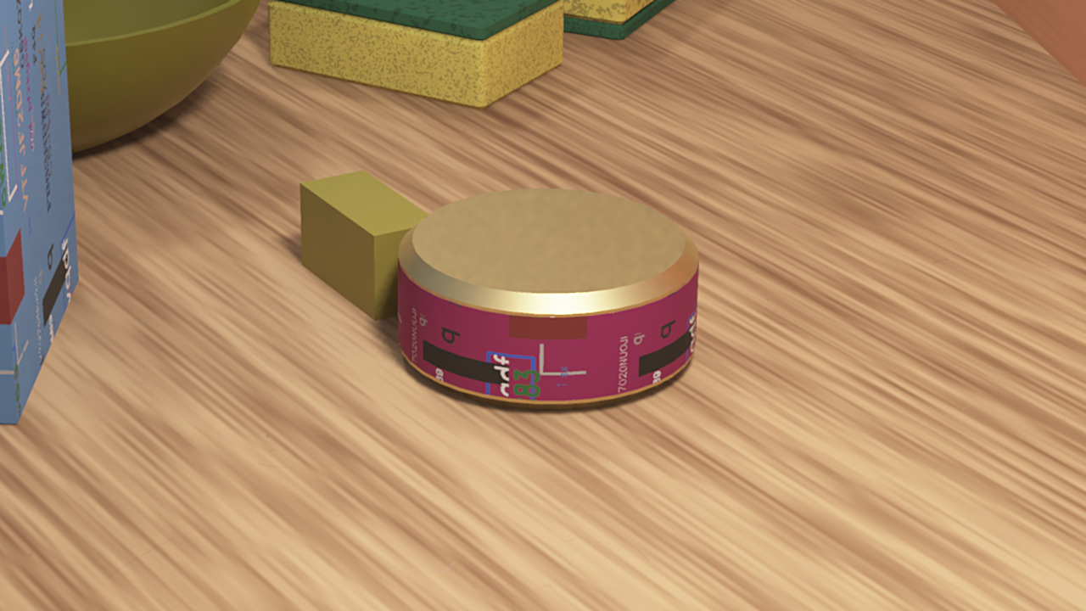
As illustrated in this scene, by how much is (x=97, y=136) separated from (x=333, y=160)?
79 mm

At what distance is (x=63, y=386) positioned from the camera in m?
0.763

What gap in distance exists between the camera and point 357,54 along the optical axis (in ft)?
3.238

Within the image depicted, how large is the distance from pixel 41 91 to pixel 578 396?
0.172 metres

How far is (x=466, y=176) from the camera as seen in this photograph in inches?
35.93

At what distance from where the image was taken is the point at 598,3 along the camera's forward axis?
104.0cm

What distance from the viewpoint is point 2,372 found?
73.4 cm

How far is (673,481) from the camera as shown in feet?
2.353

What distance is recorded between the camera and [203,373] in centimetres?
77.2

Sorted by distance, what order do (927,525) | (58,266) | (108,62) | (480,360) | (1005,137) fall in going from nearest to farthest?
(927,525), (480,360), (58,266), (108,62), (1005,137)

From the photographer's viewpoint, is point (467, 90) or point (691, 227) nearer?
point (691, 227)

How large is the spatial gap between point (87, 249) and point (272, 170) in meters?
0.086

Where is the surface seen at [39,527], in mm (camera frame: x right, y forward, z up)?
(-126, 689, -56)

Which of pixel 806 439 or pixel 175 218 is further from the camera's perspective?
pixel 175 218

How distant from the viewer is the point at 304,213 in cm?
83.4

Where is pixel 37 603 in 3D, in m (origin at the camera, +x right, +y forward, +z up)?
(-0.121, 0.655, -0.071)

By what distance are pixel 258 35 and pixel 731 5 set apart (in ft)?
0.618

